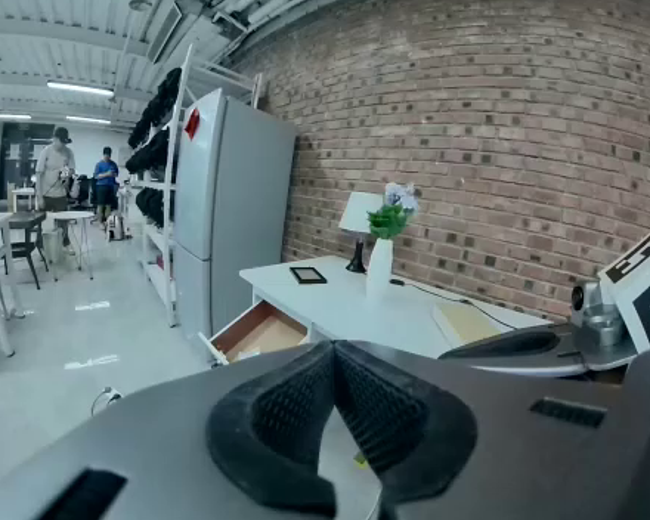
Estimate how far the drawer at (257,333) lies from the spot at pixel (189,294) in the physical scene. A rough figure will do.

63cm.

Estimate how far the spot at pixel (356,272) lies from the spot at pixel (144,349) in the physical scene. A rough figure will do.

147cm.

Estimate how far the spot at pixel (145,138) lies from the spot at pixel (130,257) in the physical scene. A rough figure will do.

160cm.

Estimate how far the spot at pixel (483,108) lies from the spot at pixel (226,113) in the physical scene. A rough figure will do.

118cm.

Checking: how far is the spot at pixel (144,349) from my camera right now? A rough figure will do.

122cm.

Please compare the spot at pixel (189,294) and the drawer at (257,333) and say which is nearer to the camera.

The drawer at (257,333).

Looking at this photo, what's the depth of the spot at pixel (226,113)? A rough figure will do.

89cm.

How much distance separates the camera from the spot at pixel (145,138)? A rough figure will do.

194cm.

